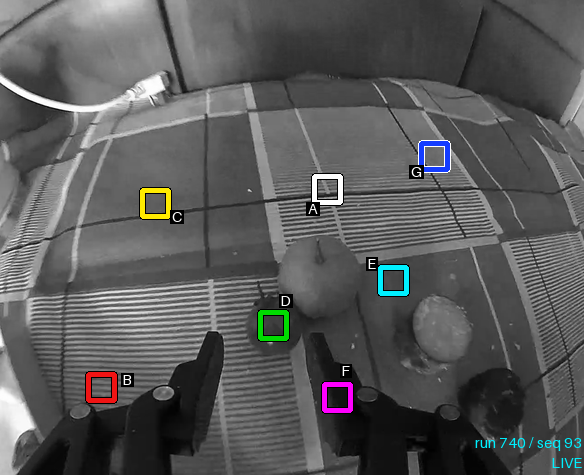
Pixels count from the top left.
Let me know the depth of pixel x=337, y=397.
3.0 inches
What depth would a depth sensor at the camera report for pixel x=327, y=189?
7.4 inches
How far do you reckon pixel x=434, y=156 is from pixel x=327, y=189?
4.4 inches
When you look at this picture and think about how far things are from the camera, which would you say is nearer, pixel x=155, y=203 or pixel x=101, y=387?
pixel x=101, y=387
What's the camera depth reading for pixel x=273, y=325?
4.6 inches
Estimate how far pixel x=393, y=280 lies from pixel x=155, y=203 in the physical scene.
6.2 inches
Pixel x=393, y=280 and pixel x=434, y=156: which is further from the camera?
pixel x=434, y=156
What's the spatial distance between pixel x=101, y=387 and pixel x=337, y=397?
4.7 inches
